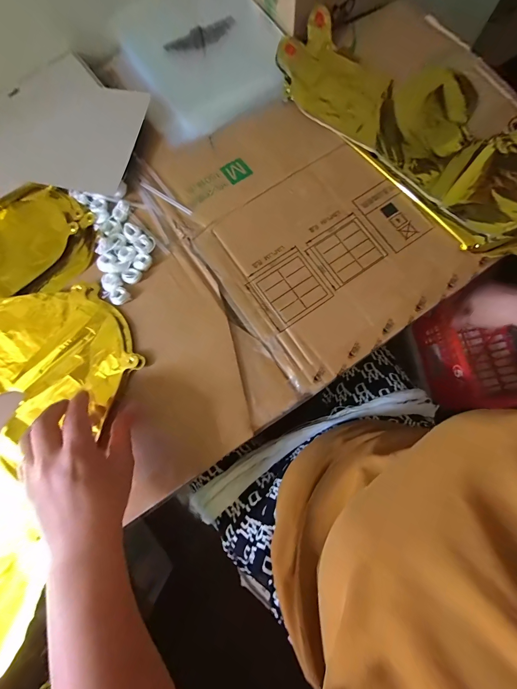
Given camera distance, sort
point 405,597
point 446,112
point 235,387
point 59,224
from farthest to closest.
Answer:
point 446,112, point 59,224, point 235,387, point 405,597

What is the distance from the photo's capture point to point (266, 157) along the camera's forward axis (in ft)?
1.291

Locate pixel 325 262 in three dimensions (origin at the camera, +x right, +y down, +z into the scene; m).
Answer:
(0.085, -0.103, 0.371)

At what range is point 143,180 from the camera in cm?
39.4

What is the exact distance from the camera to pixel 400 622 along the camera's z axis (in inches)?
6.30

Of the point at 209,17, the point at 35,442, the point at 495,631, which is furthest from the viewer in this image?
the point at 209,17

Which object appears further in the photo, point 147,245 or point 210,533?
point 210,533

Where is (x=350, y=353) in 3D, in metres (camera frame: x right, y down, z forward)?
(0.110, 0.011, 0.349)

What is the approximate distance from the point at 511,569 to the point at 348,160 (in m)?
0.441

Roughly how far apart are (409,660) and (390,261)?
0.360 metres

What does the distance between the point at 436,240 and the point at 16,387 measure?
53.7 cm

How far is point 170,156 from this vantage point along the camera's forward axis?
0.404 meters

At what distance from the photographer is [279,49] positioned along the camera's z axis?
0.416 meters

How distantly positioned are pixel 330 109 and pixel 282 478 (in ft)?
1.794

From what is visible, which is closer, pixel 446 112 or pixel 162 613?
pixel 162 613

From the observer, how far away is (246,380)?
345 mm

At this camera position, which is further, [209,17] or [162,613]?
[209,17]

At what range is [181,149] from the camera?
40.8 cm

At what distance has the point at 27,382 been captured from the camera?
0.334 m

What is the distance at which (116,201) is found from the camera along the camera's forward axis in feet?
1.267

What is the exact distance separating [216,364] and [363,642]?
256 mm

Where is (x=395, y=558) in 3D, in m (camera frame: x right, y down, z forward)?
(0.087, 0.136, 0.186)

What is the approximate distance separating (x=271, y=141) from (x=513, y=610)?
0.489 m
